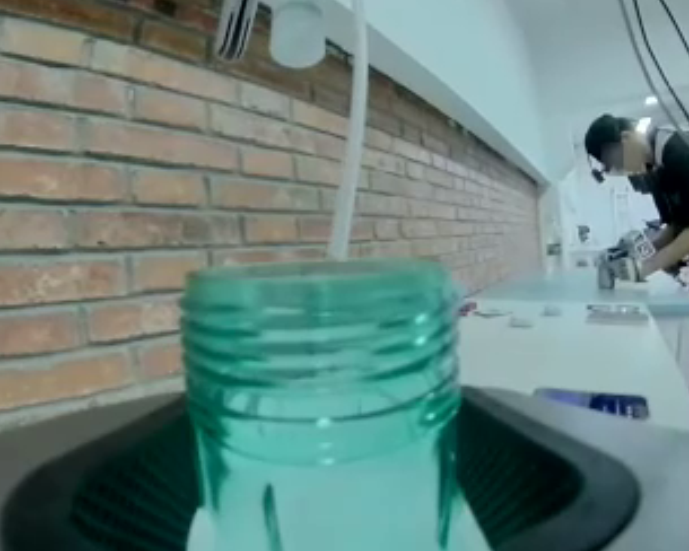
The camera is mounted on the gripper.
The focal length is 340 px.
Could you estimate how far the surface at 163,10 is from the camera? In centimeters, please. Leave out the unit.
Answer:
38.7
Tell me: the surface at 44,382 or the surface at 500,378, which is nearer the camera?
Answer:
surface at 44,382
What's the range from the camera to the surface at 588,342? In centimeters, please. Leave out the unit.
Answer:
67.3
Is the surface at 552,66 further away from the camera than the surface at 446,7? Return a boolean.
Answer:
True
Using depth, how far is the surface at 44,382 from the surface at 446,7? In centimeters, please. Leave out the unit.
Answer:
137.5
